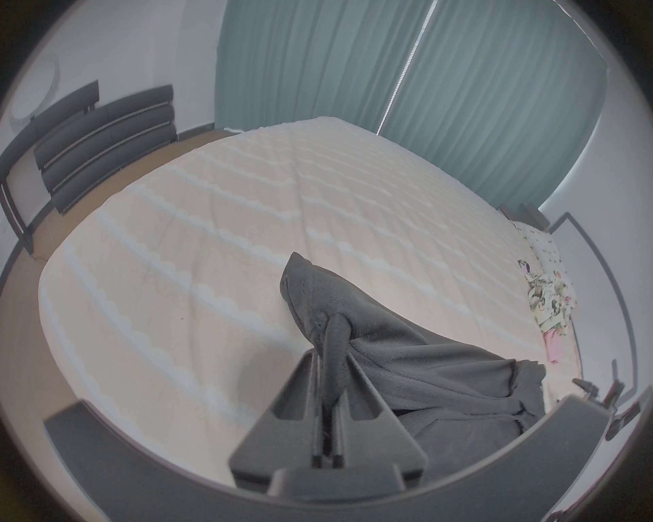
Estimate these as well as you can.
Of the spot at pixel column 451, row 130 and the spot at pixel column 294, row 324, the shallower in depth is the spot at pixel column 294, row 324.
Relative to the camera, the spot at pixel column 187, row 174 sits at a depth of 25 centimeters.
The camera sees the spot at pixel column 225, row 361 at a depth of 13 centimeters.
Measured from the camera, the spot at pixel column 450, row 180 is 84 centimeters away.
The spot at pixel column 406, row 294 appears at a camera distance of 23 centimeters.
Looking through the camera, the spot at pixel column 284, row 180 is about 31 centimeters away.
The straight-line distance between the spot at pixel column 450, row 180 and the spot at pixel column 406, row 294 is 100 centimeters.
